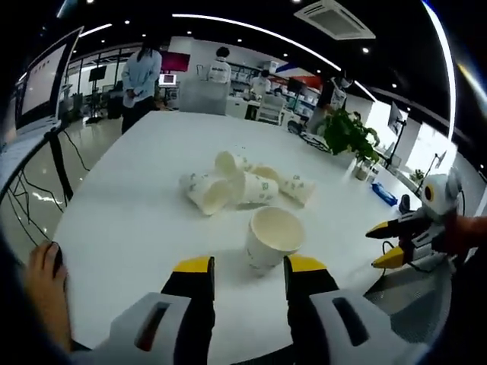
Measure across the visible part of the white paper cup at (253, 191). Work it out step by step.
Real size ≈ 5.8 cm
Edges: (253, 174), (253, 203)
Size in the image = 203 − 174 = 29 px
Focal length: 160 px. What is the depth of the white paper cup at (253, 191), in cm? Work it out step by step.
Distance = focal length × real size / size in the image = 160 × 5.8 / 29 = 32.0 cm
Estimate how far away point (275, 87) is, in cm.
471.6
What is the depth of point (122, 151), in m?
0.404
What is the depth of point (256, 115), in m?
2.865
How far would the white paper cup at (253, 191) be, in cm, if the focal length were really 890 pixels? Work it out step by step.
Distance = focal length × real size / size in the image = 890 × 5.8 / 29 = 178.0 cm
